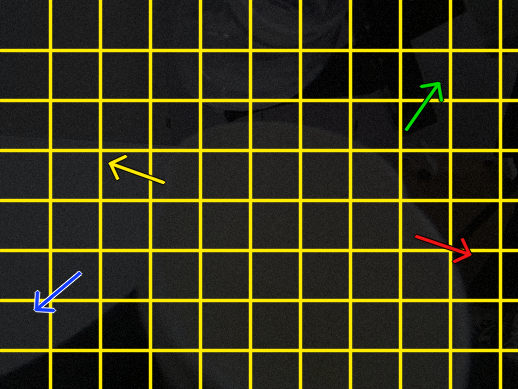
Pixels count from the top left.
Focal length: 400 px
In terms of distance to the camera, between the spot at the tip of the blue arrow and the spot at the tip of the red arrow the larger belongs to the spot at the tip of the red arrow.
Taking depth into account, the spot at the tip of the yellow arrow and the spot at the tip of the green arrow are 4.6 feet apart.
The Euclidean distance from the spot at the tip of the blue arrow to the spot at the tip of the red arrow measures 4.4 feet.
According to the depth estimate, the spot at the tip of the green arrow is 5.0 feet from the camera.
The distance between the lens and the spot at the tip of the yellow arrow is 1.5 feet.
